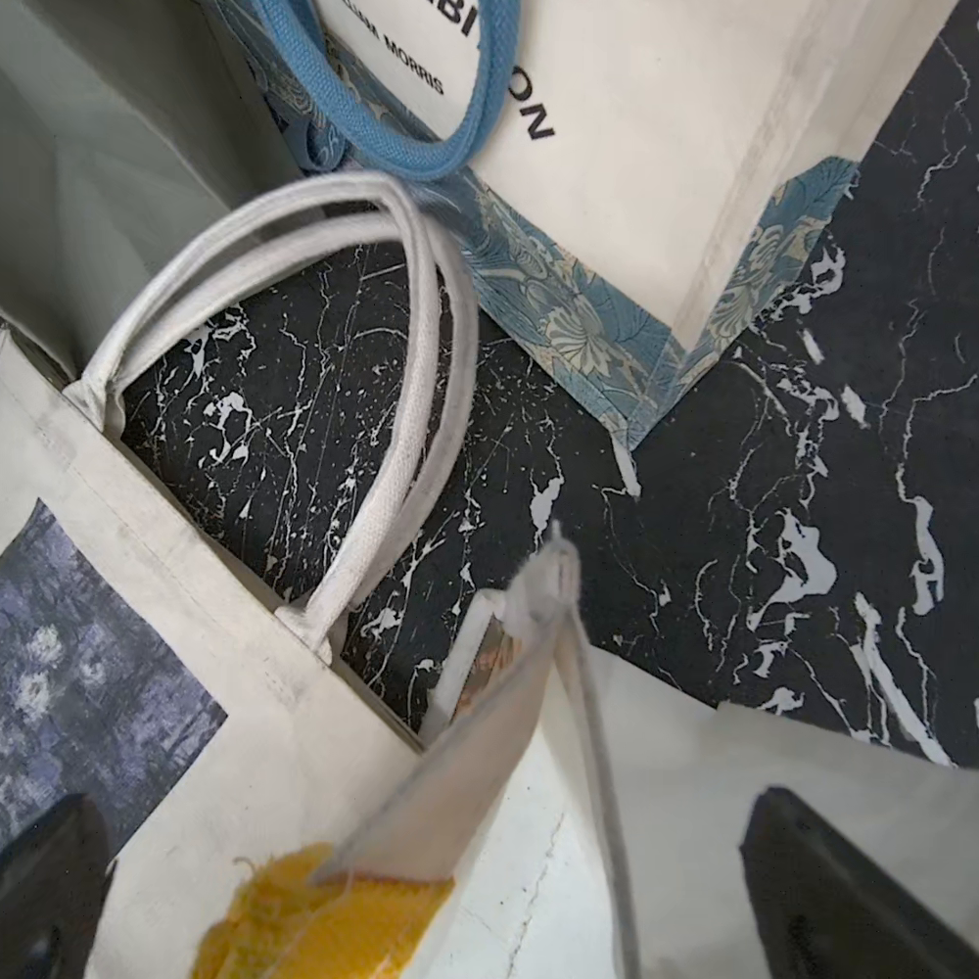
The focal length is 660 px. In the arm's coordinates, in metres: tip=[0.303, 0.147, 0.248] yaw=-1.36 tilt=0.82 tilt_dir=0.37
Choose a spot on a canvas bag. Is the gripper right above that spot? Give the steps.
Canvas bag: at (10, 642)
Where the gripper would land: (514, 739)
Offset right in the picture ≈ -0.265 m
Offset up in the picture ≈ 0.040 m
Picture right, in the arm's axes = (cos(yaw), sin(yaw)) = (cos(-1.36), sin(-1.36)) = (0.209, -0.978)
Picture up, in the arm's axes = (-sin(yaw), cos(yaw)) = (0.978, 0.209)
Move = offset right × picture right + offset up × picture up = -0.265 × (0.209, -0.978) + 0.040 × (0.978, 0.209) = (-0.016, 0.268) m
Goal = tip + move = (0.303, 0.147) + (-0.016, 0.268) = (0.287, 0.415) m
Length of the move = √((-0.016)² + 0.268²) = 0.268 m
Lined up (within 0.02 m)? 0.268 ≥ 0.02, so no
